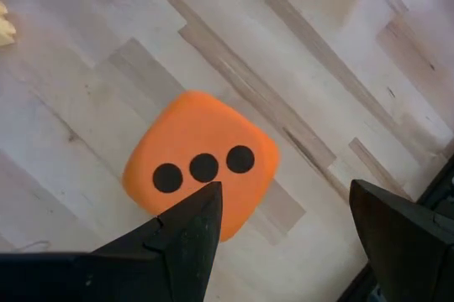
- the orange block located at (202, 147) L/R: left
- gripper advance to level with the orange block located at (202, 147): 0.06 m
